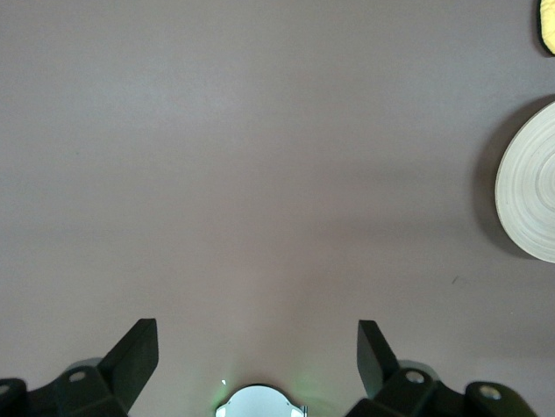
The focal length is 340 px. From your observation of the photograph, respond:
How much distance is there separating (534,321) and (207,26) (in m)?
0.827

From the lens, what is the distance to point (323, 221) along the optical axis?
0.633 m

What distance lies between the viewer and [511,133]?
589mm

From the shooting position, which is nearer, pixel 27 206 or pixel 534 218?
pixel 534 218

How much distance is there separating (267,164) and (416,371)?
0.525m

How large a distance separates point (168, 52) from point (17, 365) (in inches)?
28.61

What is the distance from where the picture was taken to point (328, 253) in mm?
648

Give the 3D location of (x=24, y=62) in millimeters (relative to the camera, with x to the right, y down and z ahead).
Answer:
(-438, -252, 587)

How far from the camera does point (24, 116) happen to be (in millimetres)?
608

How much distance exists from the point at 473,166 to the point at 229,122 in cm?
44.3

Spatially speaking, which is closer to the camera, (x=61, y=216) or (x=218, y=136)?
(x=218, y=136)

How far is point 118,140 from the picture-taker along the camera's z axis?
24.09 inches

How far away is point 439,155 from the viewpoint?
1.972 feet

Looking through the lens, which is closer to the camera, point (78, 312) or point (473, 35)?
point (473, 35)

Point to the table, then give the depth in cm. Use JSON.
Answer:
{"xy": [257, 334], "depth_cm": 69.3}

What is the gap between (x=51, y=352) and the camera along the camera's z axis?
719 mm

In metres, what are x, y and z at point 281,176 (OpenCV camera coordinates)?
(0.006, -0.057, 0.615)

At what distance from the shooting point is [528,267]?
2.111ft
